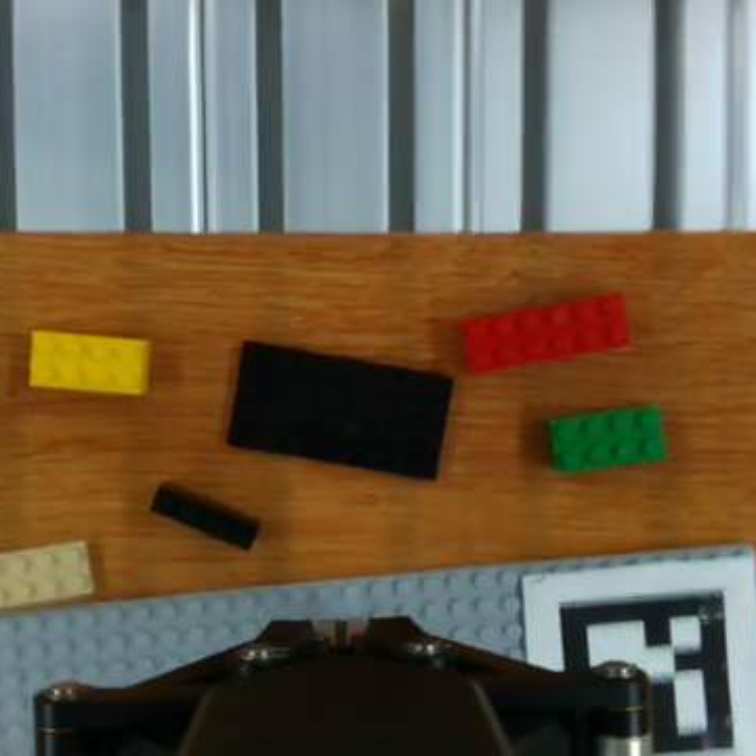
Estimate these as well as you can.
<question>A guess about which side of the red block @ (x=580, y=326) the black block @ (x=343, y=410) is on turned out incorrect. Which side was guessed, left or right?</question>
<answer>Right</answer>
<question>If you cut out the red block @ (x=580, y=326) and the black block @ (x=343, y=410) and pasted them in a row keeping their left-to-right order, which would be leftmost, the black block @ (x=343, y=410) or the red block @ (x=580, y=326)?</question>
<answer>The black block</answer>
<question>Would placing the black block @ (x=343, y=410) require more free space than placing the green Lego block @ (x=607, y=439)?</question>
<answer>Yes</answer>
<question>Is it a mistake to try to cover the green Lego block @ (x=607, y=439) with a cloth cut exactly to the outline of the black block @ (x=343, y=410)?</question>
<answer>No</answer>
